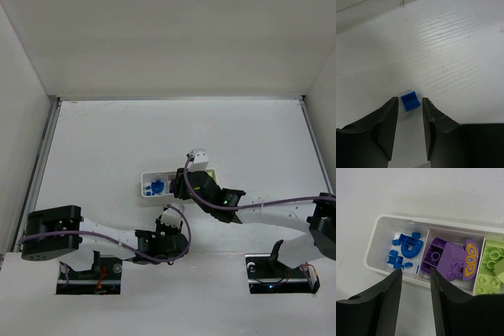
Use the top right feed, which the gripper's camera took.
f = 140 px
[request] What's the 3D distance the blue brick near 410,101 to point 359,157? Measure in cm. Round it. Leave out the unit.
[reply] 9
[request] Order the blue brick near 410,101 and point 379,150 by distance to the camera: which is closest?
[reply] point 379,150
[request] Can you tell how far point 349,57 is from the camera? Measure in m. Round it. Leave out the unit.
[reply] 0.15
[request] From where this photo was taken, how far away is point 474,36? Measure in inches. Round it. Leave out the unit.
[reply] 6
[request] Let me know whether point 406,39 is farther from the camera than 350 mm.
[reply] Nope
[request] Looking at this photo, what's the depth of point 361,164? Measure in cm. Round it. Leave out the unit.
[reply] 6
